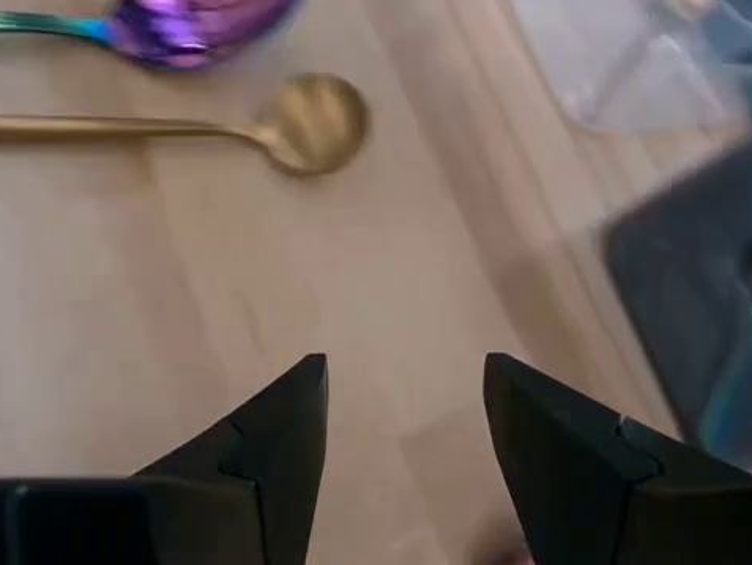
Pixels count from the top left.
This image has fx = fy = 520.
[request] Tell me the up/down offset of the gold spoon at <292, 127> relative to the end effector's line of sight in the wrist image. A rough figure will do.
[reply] 4cm up
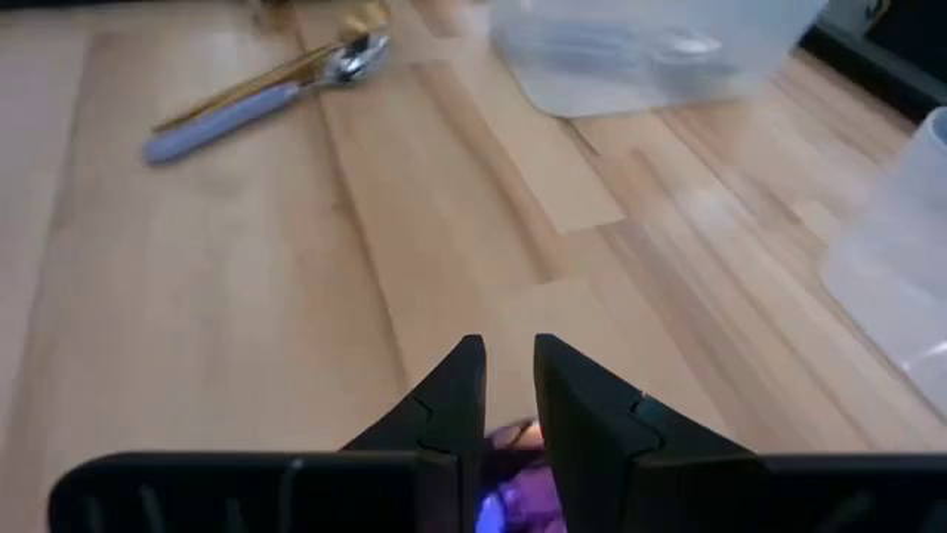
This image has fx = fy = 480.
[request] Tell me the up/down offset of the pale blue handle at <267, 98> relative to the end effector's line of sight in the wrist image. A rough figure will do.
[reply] 5cm up
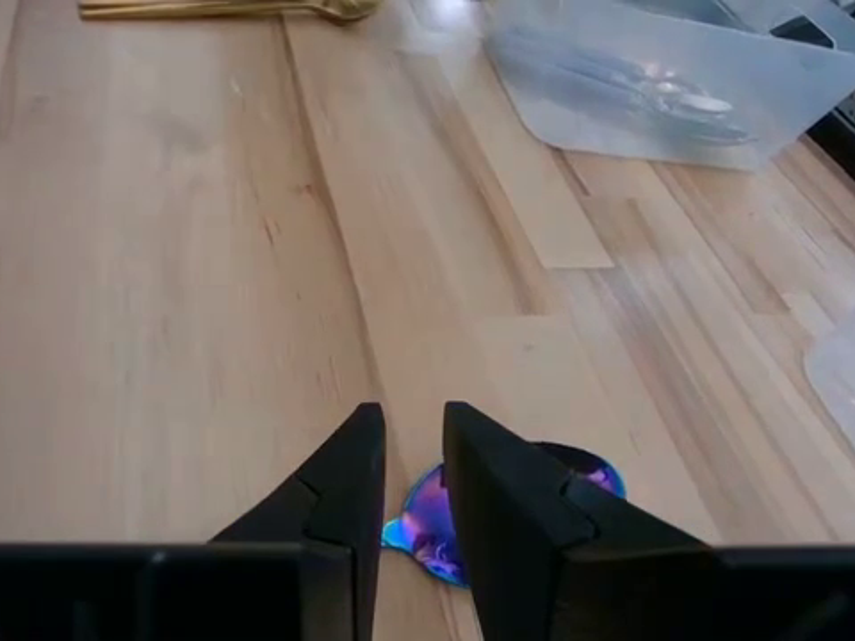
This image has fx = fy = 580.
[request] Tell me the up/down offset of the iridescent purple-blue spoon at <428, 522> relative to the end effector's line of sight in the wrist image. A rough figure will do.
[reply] 6cm down
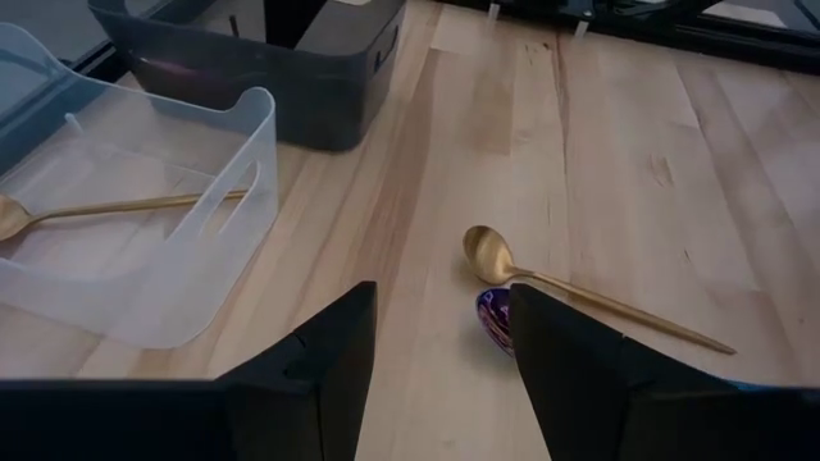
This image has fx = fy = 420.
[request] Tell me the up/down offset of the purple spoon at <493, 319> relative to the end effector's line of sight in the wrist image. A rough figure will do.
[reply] 6cm down
